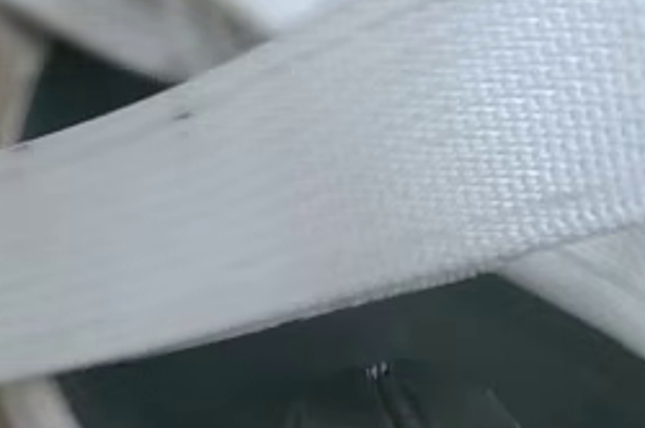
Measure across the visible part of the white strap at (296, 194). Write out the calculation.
True span ≈ 2.5 cm
Endpoints: (252, 52), (331, 308)
Span in pixels = sqrt((331 - 252)^2 + (308 - 52)^2) = 268 px
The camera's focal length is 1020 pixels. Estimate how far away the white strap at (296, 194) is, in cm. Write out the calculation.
Depth = focal length * true span / span in pixels = 1020 * 2.5 / 268 = 9.5 cm
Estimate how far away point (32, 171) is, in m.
0.10
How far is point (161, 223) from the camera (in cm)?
9.8
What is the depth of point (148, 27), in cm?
10.9
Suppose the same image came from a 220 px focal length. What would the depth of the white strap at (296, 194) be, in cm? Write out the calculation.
Depth = focal length * true span / span in pixels = 220 * 2.5 / 268 = 2.1 cm
